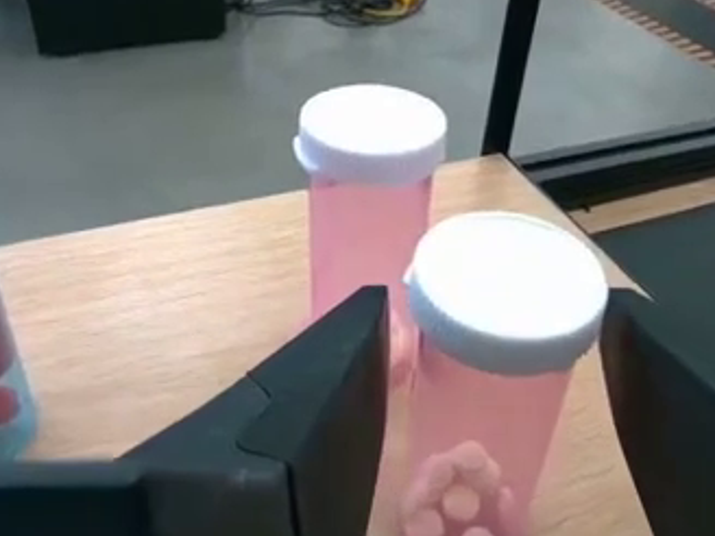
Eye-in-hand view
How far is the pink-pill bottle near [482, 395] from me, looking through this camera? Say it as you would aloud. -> nine centimetres
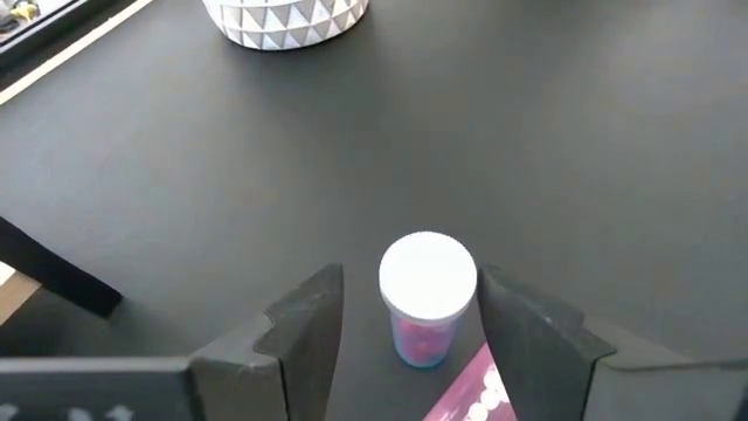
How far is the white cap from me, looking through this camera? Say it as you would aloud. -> ten centimetres
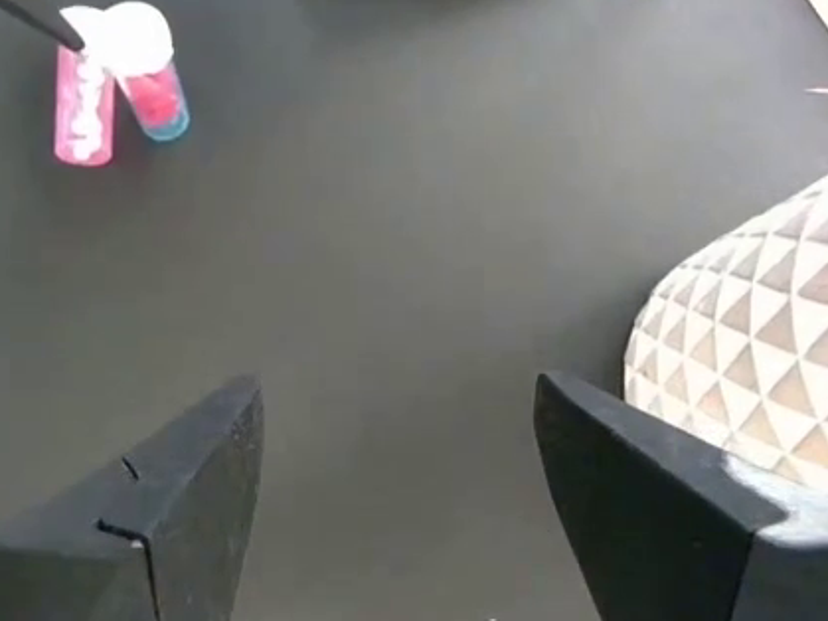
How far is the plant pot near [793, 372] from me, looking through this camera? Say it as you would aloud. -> seventeen centimetres
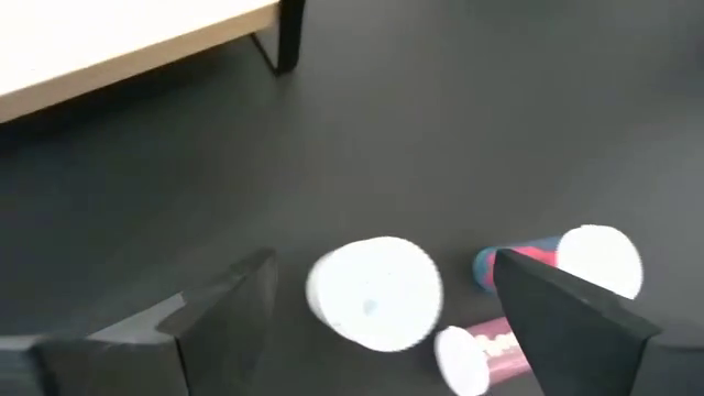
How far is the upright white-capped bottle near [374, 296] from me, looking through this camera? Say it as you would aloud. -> ten centimetres
